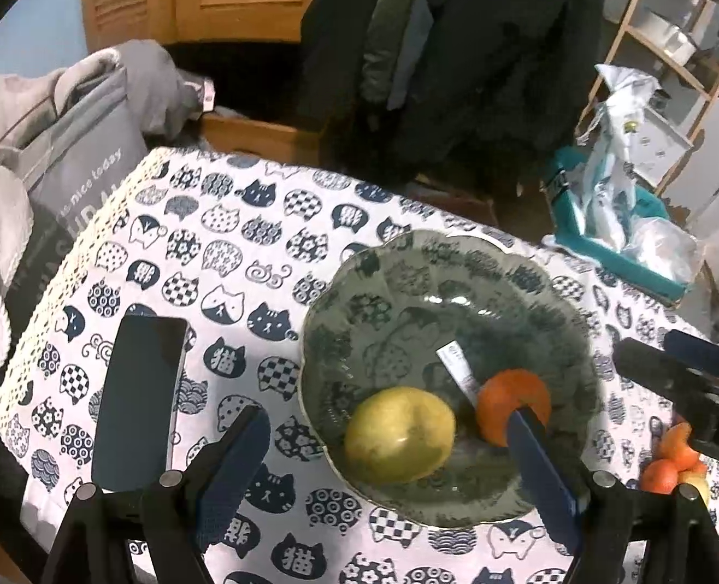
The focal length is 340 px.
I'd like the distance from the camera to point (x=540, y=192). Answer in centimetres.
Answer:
52.9cm, roughly.
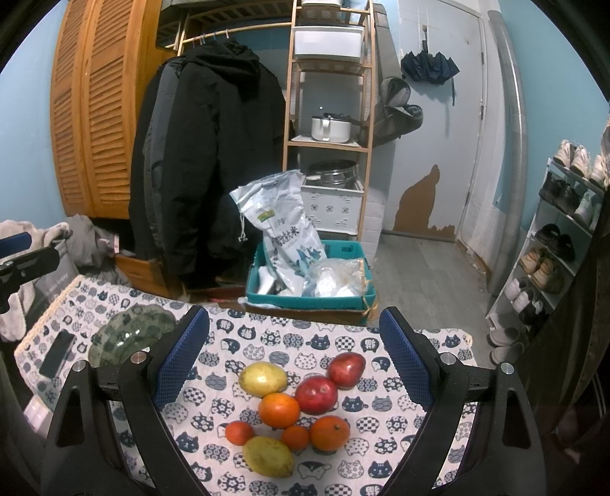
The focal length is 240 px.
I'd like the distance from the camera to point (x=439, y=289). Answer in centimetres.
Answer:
115.7cm, roughly.
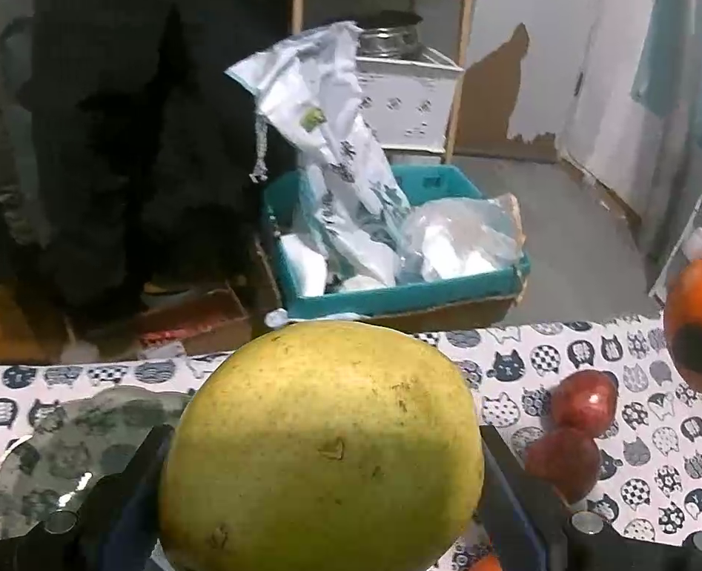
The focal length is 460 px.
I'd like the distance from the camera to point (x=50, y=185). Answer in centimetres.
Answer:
42.6cm, roughly.
